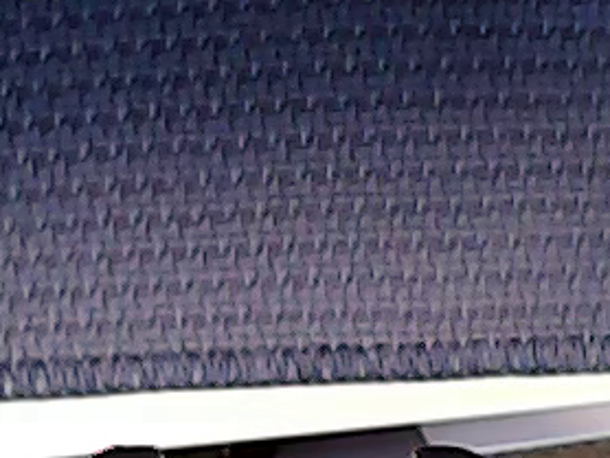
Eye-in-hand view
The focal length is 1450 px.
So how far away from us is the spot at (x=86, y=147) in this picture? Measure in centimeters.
28.7 centimeters
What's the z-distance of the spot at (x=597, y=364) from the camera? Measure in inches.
11.7 inches
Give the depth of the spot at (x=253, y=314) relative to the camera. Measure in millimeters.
292 millimeters
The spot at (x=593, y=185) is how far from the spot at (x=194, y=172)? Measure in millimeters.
80 millimeters
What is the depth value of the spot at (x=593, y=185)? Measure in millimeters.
290 millimeters
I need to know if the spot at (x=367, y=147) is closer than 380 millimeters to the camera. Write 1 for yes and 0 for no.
1
